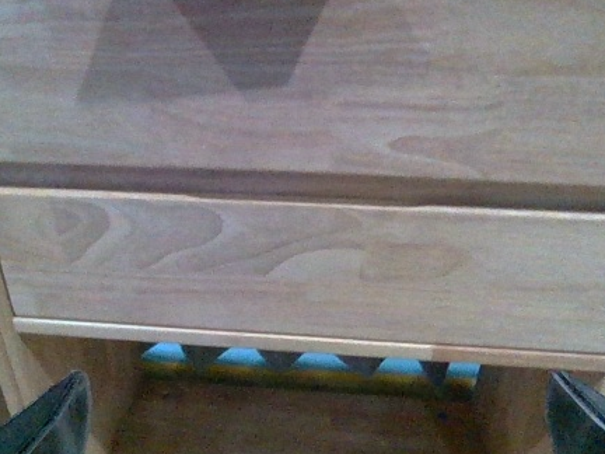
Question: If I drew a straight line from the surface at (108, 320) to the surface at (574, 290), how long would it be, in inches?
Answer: 16.3

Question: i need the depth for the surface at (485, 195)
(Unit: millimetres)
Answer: 434

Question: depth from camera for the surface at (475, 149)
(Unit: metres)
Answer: 0.414

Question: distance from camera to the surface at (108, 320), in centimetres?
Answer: 52.1

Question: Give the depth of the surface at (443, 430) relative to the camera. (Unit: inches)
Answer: 31.2

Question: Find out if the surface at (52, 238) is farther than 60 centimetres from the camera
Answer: no

